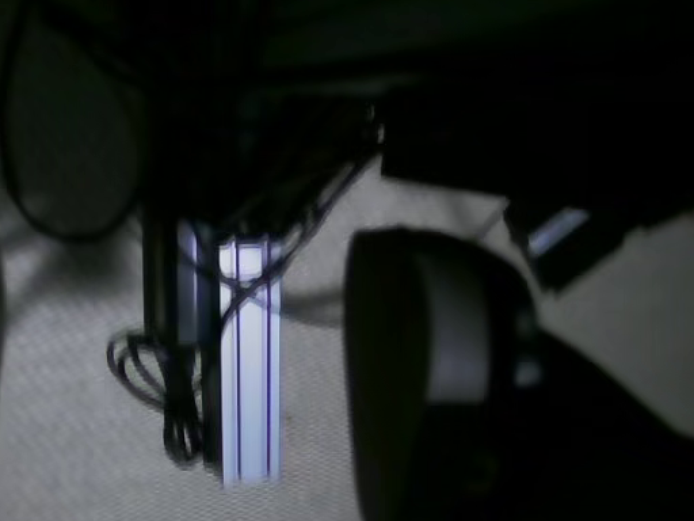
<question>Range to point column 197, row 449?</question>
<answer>~73.4 centimeters.</answer>
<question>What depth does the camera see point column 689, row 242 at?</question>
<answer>~98.6 centimeters.</answer>
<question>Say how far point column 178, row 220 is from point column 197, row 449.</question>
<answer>~24.5 centimeters.</answer>
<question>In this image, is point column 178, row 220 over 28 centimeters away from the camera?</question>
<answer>Yes.</answer>
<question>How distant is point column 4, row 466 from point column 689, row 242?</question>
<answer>~83.0 centimeters.</answer>
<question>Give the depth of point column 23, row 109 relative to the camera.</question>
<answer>~62.5 centimeters.</answer>
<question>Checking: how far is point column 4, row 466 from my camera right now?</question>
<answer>~66.8 centimeters.</answer>
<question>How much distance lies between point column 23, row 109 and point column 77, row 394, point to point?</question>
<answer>~27.5 centimeters.</answer>
